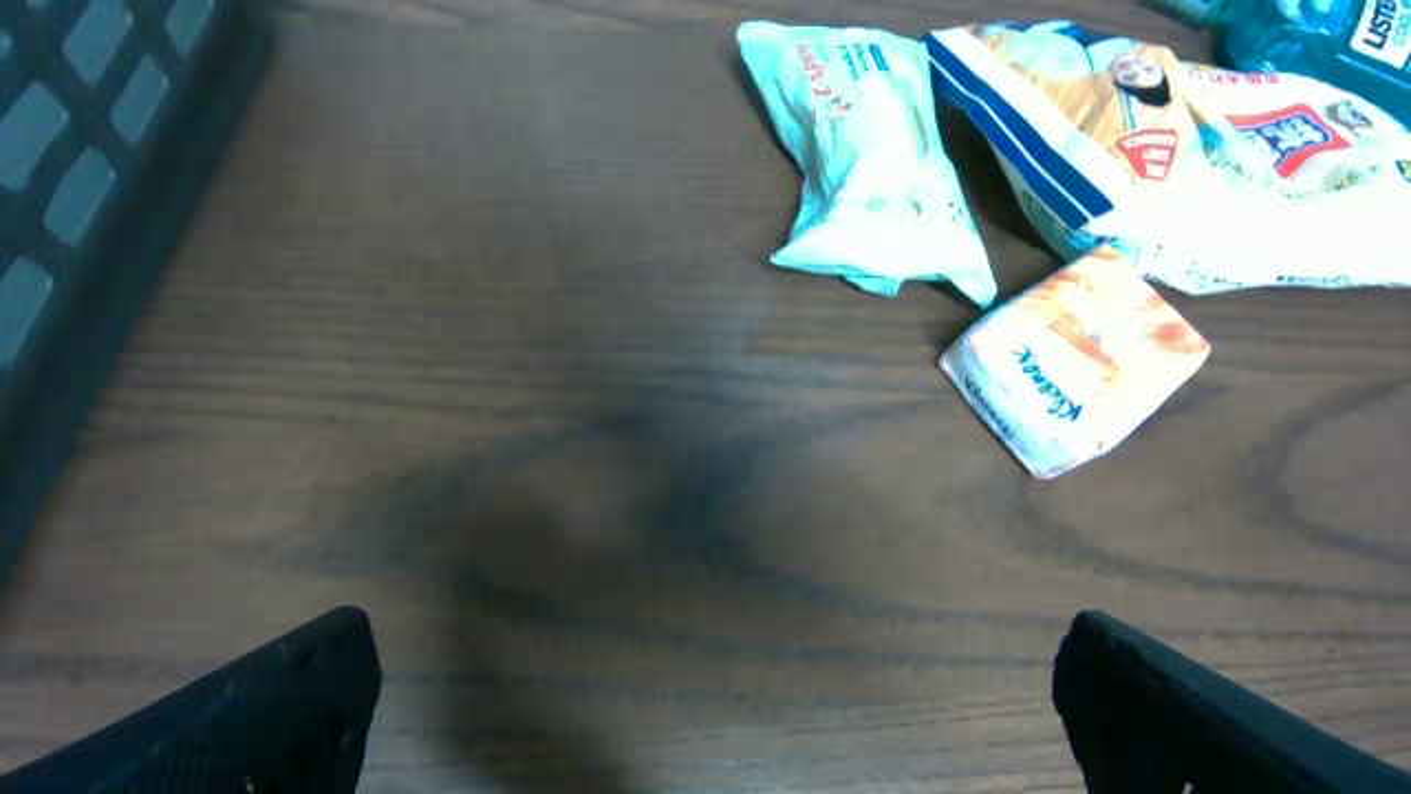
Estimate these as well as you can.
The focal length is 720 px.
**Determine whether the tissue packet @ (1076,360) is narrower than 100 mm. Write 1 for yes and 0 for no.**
1

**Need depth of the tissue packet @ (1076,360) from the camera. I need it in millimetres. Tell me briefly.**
Estimated at 235 mm.

